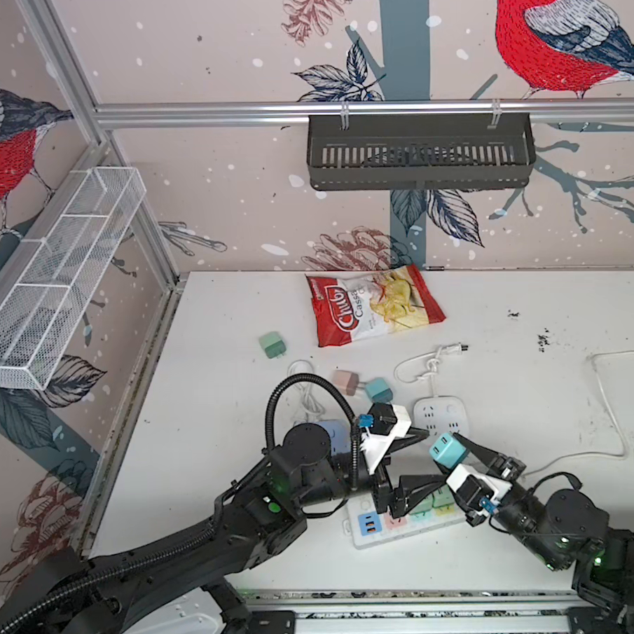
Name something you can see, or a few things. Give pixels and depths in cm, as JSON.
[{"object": "white socket cable with plug", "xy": [412, 368], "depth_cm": 105.4}, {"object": "red chips bag", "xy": [346, 307], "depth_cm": 109.9}]
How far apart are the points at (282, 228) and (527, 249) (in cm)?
58.4
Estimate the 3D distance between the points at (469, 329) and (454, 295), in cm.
9.6
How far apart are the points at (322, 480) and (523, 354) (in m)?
0.603
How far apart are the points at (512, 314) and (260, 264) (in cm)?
62.0
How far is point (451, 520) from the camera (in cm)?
83.7
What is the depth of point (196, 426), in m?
0.981
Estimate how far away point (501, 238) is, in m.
1.213
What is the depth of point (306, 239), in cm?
121.4
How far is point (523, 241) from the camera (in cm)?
121.9
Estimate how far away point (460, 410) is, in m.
0.956
